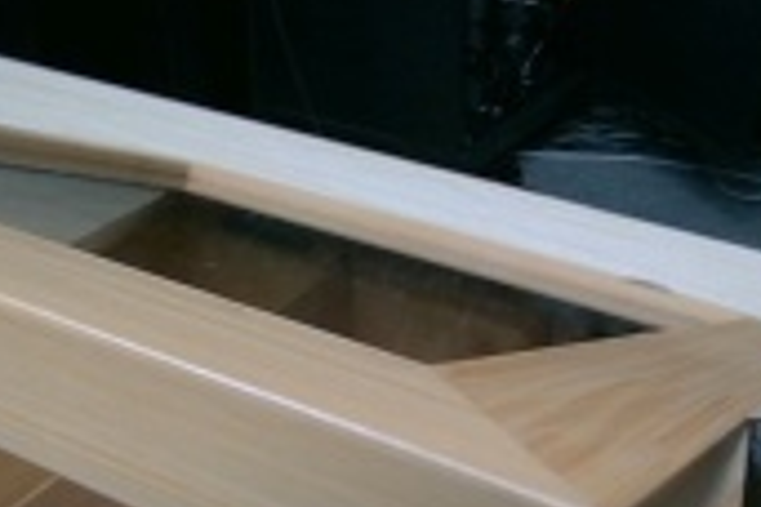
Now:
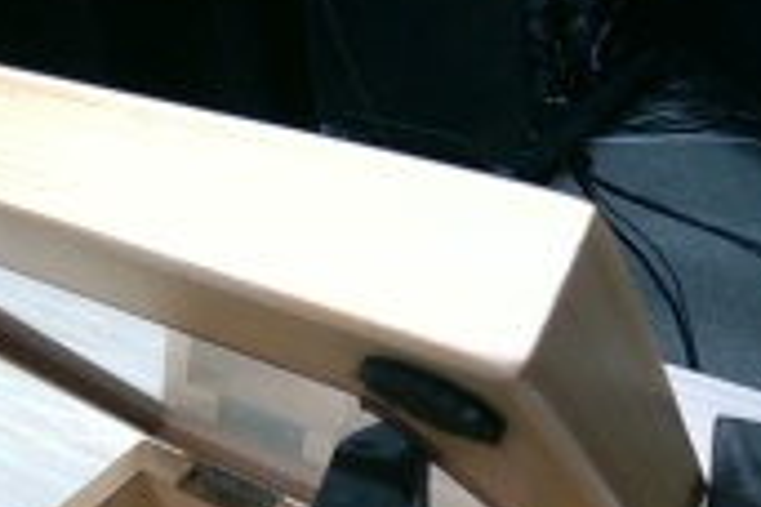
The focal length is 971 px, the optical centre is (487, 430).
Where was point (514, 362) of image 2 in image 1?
moved
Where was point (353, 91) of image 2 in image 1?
[291, 85]
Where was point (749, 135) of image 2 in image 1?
[671, 159]
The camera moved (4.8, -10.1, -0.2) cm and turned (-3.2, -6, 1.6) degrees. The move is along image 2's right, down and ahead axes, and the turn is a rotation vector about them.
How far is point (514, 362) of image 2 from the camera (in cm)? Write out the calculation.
In image 1: it moved, so can't triangulate
Estimated depth ≈ 6.5 cm
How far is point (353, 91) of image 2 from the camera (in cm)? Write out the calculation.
In image 1: (291, 85)
Lens distortion: small
Corrected for the turn = (291, 85) rotated by (3.2, 6, -1.6) degrees = (382, 33)
Shift in y = 33 − 91 = -58 px
Pixels from centre = 33 − 430 = -397 px
Depth = (focal length × move down − pixels from centre × move ahead) ÷ shift = (971 × (-10.1) − (-397) × (-0.2)) ÷ (-58) = (-9807.1 − 79.4) ÷ (-58) = -9886.5 ÷ (-58) = 170.5 cm
